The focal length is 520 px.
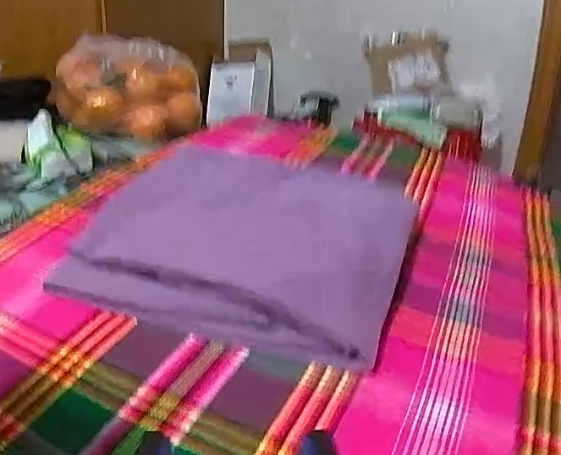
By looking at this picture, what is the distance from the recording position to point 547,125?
131.3cm

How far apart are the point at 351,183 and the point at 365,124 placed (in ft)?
3.11

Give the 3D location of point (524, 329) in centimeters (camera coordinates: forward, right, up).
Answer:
(33.6, 17.5, -6.6)

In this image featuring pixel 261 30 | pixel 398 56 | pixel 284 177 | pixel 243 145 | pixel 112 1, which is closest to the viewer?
pixel 284 177

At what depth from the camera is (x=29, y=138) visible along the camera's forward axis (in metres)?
0.84

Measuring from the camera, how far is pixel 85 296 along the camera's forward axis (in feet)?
1.09

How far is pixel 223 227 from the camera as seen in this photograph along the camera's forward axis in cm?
35.3

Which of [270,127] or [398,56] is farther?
[398,56]

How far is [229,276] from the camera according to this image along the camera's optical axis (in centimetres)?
30.7

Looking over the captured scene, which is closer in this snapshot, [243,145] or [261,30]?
[243,145]

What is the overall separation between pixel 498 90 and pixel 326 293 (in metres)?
1.25

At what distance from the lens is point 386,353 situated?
0.31 metres

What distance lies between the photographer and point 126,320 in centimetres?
32.1

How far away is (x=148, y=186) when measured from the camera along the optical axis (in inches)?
15.87

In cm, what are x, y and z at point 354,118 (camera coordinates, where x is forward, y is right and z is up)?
(155.5, 22.8, 33.4)

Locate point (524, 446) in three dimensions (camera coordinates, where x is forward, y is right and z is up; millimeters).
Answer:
(244, 137, -114)

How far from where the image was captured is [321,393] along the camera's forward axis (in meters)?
0.28

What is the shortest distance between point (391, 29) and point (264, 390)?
52.81 inches

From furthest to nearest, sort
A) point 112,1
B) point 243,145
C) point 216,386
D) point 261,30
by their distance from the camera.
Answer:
point 261,30
point 112,1
point 243,145
point 216,386

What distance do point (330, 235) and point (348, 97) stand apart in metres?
1.28

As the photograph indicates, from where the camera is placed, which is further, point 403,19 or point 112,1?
point 403,19

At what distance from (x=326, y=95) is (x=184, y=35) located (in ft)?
1.51

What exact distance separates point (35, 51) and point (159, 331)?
1.18 meters
